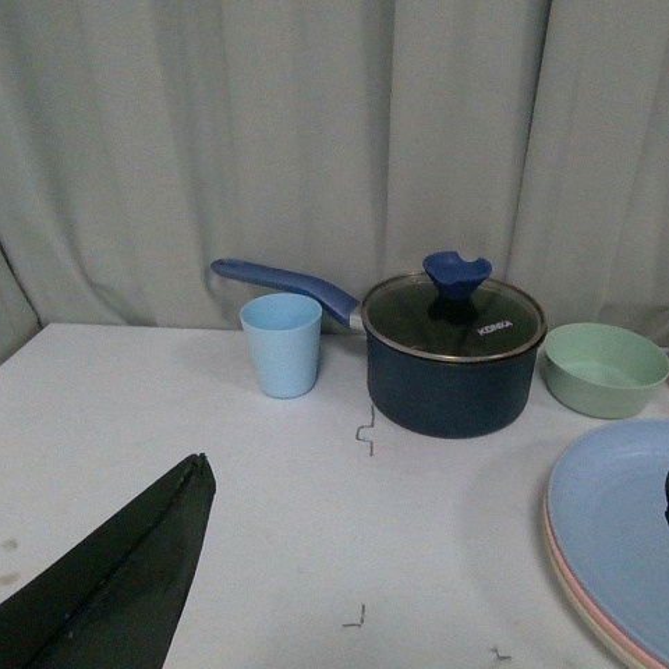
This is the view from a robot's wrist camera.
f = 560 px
What direction, left or right, puts the gripper in line with the saucepan? Format: JSON
Answer:
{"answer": "right"}
How far must the jaws travel forward to reach the level of the saucepan (mm)? Format: JSON
Answer:
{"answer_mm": 310}
Report fingertip-to-blue cup range. In mm, please. Format: JSON
Answer:
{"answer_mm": 438}
